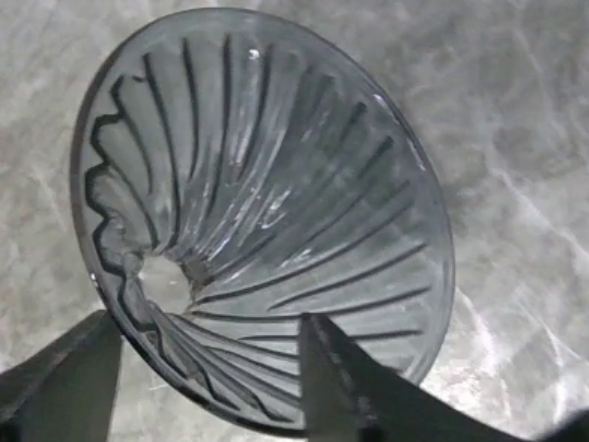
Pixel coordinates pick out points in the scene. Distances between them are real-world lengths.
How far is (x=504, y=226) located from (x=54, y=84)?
0.16 m

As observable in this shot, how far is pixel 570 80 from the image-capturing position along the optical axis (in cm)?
18.2

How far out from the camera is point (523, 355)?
0.20 metres

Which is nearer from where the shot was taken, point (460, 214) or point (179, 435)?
point (460, 214)

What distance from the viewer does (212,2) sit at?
0.21 meters

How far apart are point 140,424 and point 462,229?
0.15 meters

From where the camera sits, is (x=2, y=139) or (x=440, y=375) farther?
(x=2, y=139)

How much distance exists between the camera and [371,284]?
0.19 meters

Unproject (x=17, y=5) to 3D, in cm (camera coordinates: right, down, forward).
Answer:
(-10.2, -7.9, 23.2)

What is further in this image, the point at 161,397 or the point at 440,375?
the point at 161,397

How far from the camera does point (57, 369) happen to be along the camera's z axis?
100 mm

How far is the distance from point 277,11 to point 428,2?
1.78 inches

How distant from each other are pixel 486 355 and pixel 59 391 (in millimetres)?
145

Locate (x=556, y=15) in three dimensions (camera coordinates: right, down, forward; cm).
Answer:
(6.8, -5.4, 17.9)

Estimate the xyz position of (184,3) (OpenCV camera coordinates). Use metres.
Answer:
(-0.036, -0.070, 0.211)

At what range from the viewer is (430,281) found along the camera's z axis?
200 millimetres

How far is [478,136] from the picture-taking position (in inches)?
7.57

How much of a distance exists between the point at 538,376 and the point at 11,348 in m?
0.21

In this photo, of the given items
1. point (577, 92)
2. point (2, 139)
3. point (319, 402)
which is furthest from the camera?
point (2, 139)

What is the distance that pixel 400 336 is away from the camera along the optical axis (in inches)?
7.81

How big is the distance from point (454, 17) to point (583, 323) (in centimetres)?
9.5

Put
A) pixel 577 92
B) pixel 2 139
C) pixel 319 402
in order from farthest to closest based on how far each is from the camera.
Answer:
pixel 2 139
pixel 577 92
pixel 319 402

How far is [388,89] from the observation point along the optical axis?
7.76 inches
